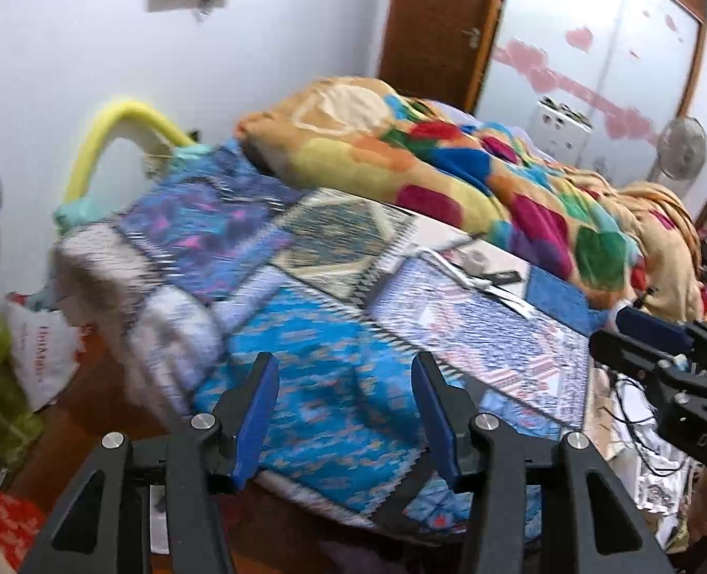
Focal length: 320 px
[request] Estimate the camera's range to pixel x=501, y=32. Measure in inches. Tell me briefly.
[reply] Measured from the camera, pixel x=501, y=32 is 55.2 inches away.
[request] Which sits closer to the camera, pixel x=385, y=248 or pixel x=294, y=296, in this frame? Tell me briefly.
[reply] Between pixel x=385, y=248 and pixel x=294, y=296, the one that comes first in depth is pixel x=294, y=296.
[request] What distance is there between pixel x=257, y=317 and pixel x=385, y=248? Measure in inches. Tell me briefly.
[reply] The Euclidean distance from pixel x=257, y=317 to pixel x=385, y=248 measures 8.6 inches.
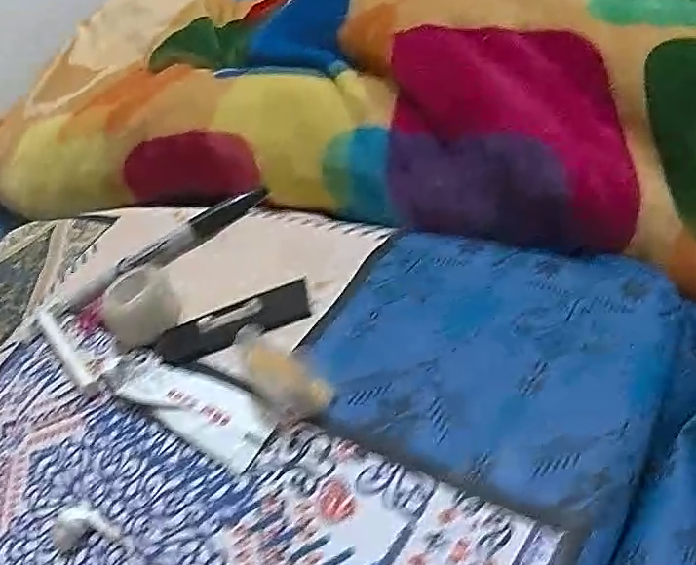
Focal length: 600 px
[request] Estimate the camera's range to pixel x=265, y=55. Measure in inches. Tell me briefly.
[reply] Measured from the camera, pixel x=265, y=55 is 18.9 inches away.
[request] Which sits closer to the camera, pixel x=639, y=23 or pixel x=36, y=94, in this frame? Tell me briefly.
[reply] Between pixel x=639, y=23 and pixel x=36, y=94, the one that comes first in depth is pixel x=639, y=23.
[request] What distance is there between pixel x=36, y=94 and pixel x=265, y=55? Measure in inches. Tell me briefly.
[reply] The Euclidean distance from pixel x=36, y=94 to pixel x=265, y=55 measures 14.3 inches.
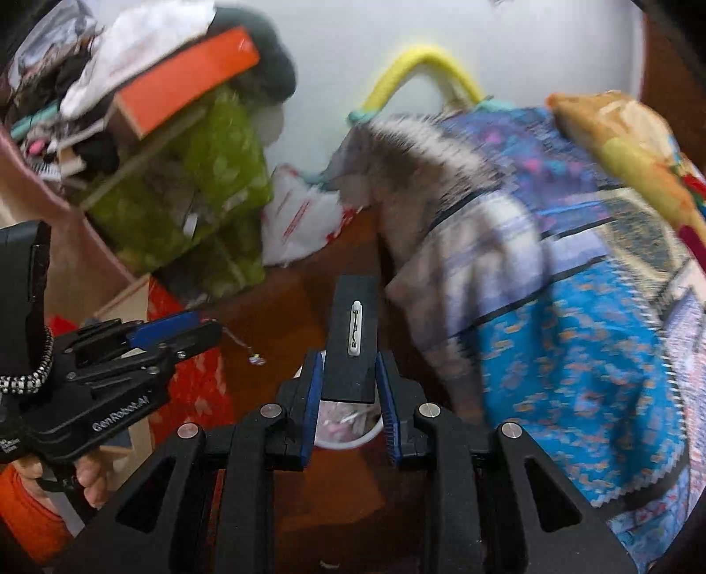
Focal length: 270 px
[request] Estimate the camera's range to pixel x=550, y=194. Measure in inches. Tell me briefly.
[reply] Measured from the camera, pixel x=550, y=194 is 9.4 inches away.
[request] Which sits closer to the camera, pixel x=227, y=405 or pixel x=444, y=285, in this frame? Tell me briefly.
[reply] Between pixel x=227, y=405 and pixel x=444, y=285, the one that comes first in depth is pixel x=444, y=285.
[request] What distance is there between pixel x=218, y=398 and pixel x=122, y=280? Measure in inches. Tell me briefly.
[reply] The Euclidean distance from pixel x=218, y=398 to pixel x=122, y=280 measures 15.6 inches.
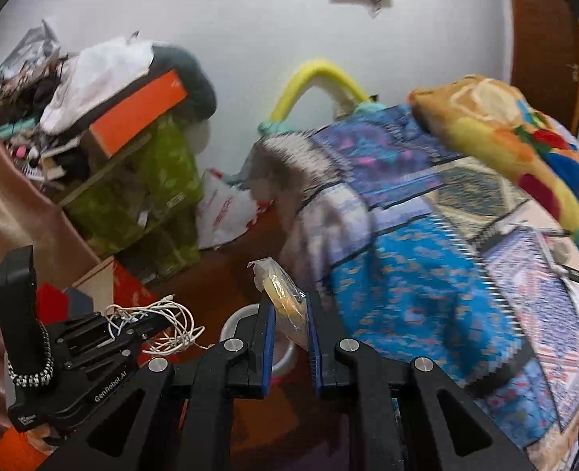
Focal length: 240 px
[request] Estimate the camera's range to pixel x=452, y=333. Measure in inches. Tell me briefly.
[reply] Measured from the camera, pixel x=452, y=333 is 9.4 inches away.
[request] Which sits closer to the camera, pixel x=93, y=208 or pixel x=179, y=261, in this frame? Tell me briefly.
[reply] Between pixel x=93, y=208 and pixel x=179, y=261, the one that comes first in depth is pixel x=93, y=208.
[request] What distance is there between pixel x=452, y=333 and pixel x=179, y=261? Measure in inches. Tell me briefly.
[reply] The Euclidean distance from pixel x=452, y=333 to pixel x=179, y=261 measures 36.9 inches.
